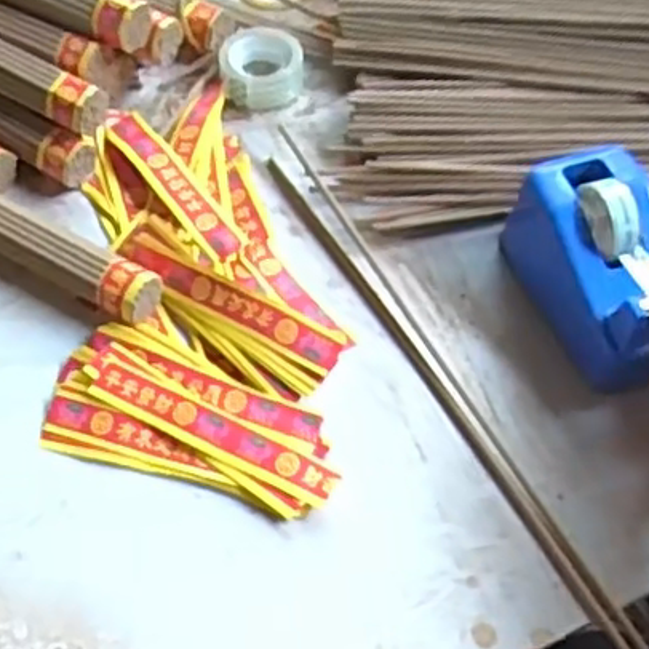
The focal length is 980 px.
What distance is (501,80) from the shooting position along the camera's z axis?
55.5cm

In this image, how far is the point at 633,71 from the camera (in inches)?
21.93

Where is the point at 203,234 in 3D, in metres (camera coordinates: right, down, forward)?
(-0.059, -0.044, 0.478)

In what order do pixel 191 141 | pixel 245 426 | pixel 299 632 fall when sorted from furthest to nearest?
pixel 191 141, pixel 245 426, pixel 299 632

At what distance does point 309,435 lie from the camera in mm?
434

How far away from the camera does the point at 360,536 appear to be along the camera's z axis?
0.414 metres

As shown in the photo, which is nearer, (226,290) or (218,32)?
(226,290)

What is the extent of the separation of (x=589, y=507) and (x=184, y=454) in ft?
0.569

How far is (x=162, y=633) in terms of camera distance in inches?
15.17

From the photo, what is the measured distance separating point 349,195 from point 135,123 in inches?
4.81

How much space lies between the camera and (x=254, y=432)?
430mm

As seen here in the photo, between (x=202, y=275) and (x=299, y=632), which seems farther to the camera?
(x=202, y=275)

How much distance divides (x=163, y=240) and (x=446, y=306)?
14.1 centimetres

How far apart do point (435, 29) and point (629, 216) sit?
17.9 cm

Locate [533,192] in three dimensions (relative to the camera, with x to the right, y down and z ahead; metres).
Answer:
(0.094, -0.060, 0.467)

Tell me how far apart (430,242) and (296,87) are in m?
0.122

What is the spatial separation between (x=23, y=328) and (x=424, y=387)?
0.634ft

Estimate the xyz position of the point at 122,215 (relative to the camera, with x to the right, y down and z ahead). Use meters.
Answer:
(-0.104, -0.056, 0.500)

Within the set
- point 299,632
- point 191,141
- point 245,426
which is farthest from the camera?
point 191,141

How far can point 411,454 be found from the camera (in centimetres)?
43.7

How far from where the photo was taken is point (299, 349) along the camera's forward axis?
446 mm

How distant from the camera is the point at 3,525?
40.7 cm

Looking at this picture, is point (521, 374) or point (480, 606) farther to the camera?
point (521, 374)
